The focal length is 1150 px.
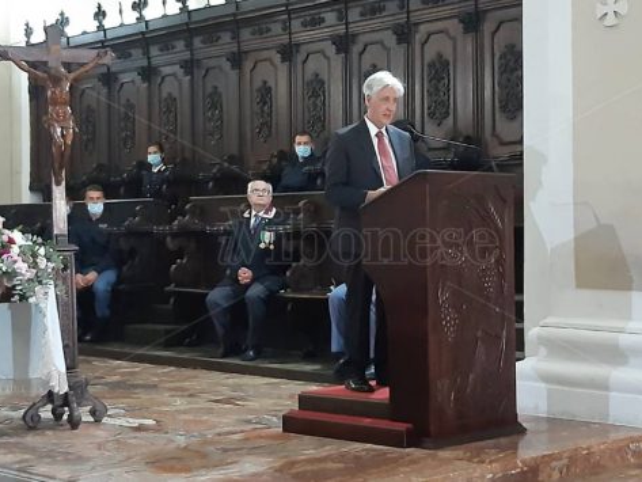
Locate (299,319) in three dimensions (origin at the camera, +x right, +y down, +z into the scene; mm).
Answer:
(-161, 586, 8571)

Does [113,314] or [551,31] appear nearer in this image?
[551,31]

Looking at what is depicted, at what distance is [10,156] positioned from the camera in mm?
13524

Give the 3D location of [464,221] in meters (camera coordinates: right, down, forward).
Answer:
(0.59, -0.08, 4.71)

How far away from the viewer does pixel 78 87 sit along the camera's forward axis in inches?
505

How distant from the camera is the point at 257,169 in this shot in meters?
10.7

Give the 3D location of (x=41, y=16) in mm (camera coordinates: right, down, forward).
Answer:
(-3248, -2603, 13475)

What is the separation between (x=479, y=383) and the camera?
15.6 ft

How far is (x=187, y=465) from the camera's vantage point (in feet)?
14.4

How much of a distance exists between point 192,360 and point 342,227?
3.58 metres

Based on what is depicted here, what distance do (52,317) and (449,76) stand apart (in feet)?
14.8

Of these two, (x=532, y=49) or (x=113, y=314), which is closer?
(x=532, y=49)

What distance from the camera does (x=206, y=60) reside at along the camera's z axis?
1122 centimetres

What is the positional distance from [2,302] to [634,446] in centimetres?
303

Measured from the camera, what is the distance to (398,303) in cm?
468

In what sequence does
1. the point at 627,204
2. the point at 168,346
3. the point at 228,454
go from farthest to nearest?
the point at 168,346, the point at 627,204, the point at 228,454

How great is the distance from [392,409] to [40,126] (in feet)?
30.9

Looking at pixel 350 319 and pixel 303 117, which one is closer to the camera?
pixel 350 319

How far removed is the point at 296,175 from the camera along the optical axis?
9432 mm

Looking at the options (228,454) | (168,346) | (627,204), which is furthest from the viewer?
(168,346)

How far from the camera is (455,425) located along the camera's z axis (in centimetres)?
467

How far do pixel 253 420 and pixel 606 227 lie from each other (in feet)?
6.45

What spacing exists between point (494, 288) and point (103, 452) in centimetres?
177
